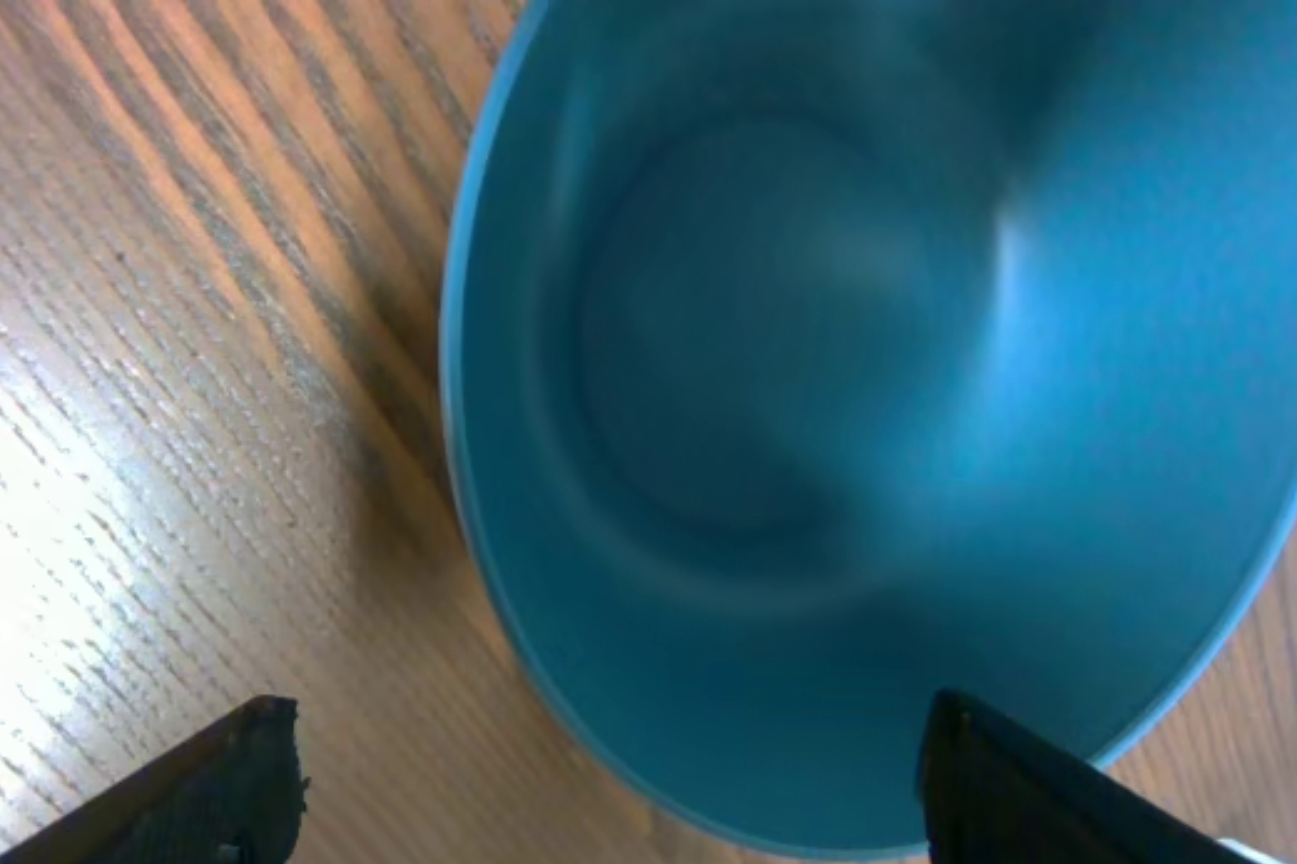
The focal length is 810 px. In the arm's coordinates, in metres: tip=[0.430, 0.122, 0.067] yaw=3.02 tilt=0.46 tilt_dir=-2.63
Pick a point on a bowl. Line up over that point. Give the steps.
Bowl: at (899, 277)
Spot straight below the gripper: (536, 667)
Offset right in the picture ≈ 0.105 m
Offset up in the picture ≈ 0.055 m
Picture right, in the arm's axes = (cos(yaw), sin(yaw)) = (cos(3.02), sin(3.02)) = (-0.993, 0.121)
Picture up, in the arm's axes = (-sin(yaw), cos(yaw)) = (-0.121, -0.993)
Move = offset right × picture right + offset up × picture up = 0.105 × (-0.993, 0.121) + 0.055 × (-0.121, -0.993) = (-0.111, -0.042) m
Target = tip + move = (0.430, 0.122) + (-0.111, -0.042) = (0.319, 0.080) m
Distance to move = √((-0.111)² + (-0.042)²) = 0.119 m
Lined up before moving (within 0.02 m)? 0.119 ≥ 0.02, so no
